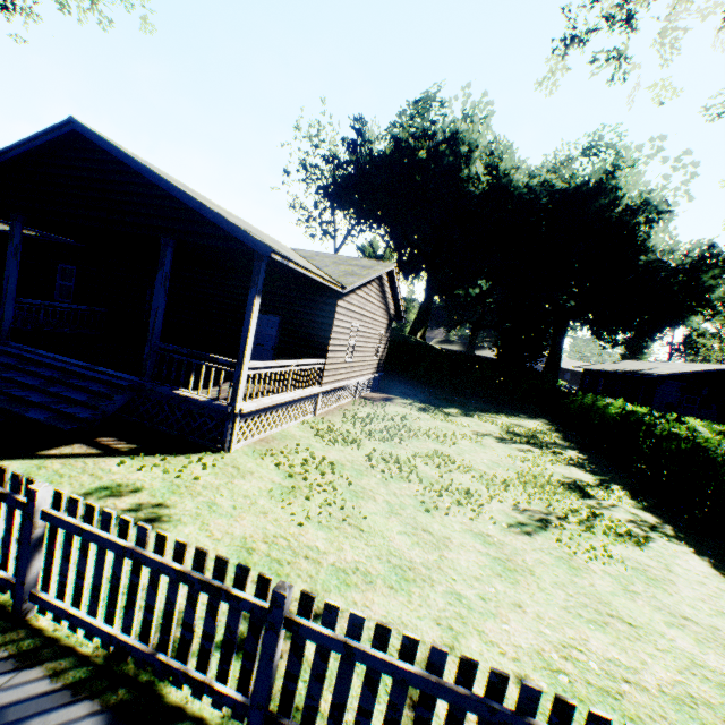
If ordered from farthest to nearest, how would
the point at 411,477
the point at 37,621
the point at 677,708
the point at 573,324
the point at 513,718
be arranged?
the point at 573,324 → the point at 411,477 → the point at 677,708 → the point at 37,621 → the point at 513,718

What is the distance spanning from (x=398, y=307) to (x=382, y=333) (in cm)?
224

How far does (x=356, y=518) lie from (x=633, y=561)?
215 inches

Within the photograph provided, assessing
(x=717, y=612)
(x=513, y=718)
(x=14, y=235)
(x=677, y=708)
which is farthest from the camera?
(x=14, y=235)

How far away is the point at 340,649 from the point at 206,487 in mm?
4703

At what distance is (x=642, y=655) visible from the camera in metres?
4.55

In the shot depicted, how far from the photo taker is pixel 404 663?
2482 mm

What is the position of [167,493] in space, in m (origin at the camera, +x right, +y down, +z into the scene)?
(-3.25, 2.17, 6.02)

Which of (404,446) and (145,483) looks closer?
(145,483)

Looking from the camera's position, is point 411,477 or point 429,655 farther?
point 411,477

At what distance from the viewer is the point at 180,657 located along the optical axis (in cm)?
299

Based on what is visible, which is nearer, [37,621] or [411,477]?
[37,621]

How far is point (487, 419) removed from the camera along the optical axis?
19375 mm

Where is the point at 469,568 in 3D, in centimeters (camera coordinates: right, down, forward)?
(167, 321, 566)

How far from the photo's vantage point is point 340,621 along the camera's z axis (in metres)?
4.12

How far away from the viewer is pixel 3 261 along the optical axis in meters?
16.8

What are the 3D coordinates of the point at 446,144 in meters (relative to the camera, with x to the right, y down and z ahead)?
(9.08, -23.46, 39.00)

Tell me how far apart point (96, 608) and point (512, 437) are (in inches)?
606

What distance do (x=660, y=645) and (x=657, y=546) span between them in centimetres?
392

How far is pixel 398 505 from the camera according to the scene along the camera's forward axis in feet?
23.9

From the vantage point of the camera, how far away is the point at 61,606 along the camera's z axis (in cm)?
328

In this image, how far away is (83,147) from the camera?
8.98 metres

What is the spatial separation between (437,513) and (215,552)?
4282 millimetres
